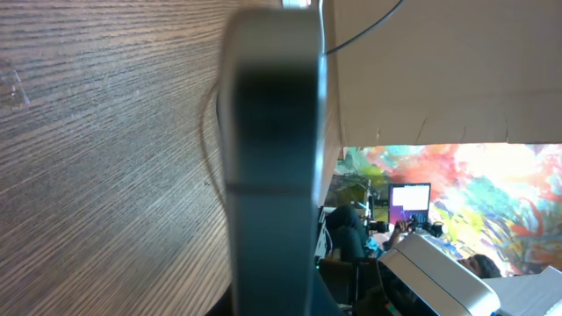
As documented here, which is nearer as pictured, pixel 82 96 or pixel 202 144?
pixel 82 96

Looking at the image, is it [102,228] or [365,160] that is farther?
[365,160]

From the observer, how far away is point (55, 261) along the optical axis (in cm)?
12.2

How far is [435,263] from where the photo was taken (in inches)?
4.70

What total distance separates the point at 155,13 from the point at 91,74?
0.06 metres

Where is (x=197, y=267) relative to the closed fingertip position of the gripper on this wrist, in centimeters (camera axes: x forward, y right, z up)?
(11.9, -6.3, -4.8)

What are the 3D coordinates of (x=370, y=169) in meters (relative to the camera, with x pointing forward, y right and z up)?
(2.503, 0.779, -0.093)

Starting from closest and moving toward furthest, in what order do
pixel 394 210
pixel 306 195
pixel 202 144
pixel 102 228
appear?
pixel 306 195, pixel 102 228, pixel 202 144, pixel 394 210

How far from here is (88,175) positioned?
13.5cm

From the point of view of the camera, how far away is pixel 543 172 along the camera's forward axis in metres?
2.06

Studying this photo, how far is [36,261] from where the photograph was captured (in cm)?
11.5

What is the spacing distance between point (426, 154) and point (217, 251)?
2422mm

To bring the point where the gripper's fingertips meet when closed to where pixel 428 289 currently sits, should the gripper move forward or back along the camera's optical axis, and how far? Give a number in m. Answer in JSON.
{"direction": "forward", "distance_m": 0.020}

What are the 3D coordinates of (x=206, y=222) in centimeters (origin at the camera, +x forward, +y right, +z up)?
(22.6, -5.9, -5.0)

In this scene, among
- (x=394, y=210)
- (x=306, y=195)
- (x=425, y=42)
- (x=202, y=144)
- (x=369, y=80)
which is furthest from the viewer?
(x=394, y=210)

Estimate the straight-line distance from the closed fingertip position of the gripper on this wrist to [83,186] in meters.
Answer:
0.10

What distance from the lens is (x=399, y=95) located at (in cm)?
79.4

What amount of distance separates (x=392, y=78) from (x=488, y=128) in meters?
0.30

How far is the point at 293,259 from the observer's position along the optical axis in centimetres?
5.3

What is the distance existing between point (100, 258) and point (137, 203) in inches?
1.31

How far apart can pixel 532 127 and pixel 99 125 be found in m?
0.96

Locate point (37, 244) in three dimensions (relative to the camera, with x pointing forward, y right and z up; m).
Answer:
(0.116, -0.100, -0.035)

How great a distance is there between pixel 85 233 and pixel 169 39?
125 millimetres

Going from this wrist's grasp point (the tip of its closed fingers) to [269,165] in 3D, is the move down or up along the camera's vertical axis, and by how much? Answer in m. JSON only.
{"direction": "up", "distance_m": 0.033}

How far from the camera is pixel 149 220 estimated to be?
170 millimetres

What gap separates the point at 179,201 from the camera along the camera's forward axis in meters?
0.20

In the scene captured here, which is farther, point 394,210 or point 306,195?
point 394,210
